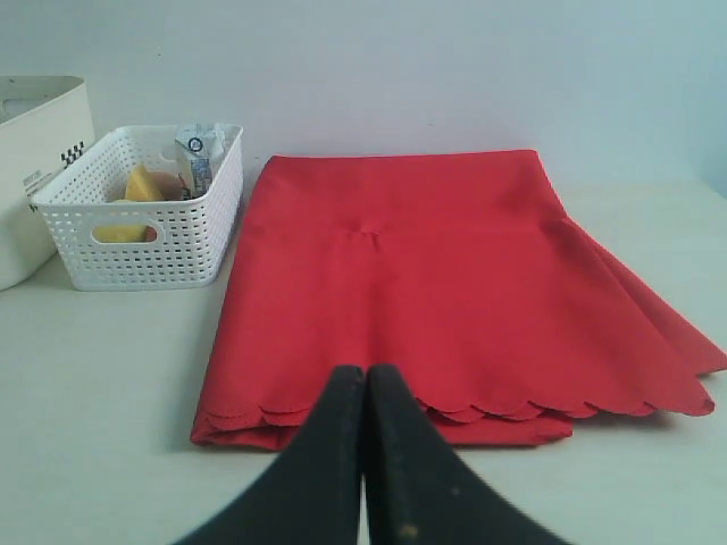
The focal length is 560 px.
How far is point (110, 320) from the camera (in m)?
0.460
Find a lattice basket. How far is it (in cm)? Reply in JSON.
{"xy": [149, 256], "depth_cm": 48.6}
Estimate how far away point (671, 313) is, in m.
0.432
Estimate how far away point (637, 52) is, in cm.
61.7
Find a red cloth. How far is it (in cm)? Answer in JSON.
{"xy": [437, 278], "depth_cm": 49.9}
